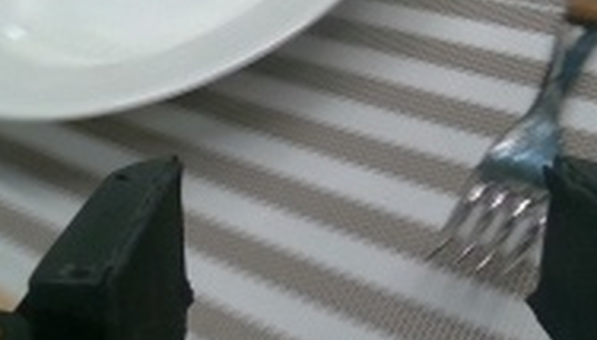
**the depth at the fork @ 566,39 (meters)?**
0.219 m

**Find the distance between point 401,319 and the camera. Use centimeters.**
18.1 cm

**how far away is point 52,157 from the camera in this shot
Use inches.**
9.7 in

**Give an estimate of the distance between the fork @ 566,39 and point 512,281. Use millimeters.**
86 mm

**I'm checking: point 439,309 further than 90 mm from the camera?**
yes

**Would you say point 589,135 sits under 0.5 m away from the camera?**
yes

